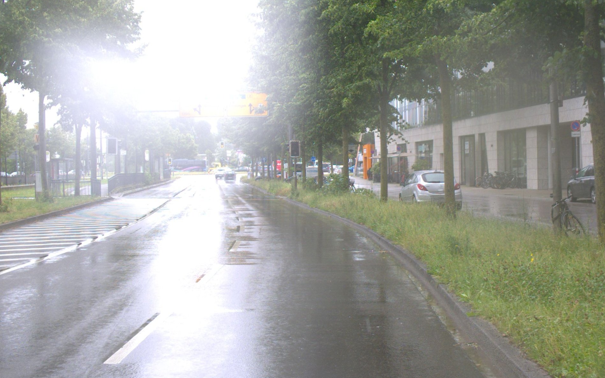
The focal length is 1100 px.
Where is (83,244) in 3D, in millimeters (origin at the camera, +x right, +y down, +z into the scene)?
(-4461, 1125, 22260)

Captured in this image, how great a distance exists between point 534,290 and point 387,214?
1793 centimetres

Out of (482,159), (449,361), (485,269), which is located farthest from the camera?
(482,159)

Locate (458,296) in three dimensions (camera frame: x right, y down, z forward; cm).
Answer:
(177, 121, 1243)

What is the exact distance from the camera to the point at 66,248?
21.1 metres

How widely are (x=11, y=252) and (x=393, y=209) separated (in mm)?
11691

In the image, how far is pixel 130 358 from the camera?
9.17 meters

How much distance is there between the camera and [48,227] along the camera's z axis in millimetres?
28295

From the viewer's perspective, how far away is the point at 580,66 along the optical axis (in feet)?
47.9

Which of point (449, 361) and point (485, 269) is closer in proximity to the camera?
point (449, 361)

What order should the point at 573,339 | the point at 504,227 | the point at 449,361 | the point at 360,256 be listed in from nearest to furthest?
the point at 573,339, the point at 449,361, the point at 504,227, the point at 360,256

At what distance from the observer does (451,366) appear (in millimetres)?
8806

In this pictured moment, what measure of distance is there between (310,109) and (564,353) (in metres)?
49.4

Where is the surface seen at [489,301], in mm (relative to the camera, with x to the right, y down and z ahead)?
(1909, 1145, 11236)

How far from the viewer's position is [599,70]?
14609mm

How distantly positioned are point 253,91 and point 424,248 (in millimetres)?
61474

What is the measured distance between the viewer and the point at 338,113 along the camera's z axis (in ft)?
154

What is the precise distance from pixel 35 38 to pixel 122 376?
953 inches

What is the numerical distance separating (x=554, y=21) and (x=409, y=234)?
18.6ft

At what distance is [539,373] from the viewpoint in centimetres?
783

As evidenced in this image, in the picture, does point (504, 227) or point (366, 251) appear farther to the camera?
point (366, 251)

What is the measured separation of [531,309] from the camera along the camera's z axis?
10.2 metres
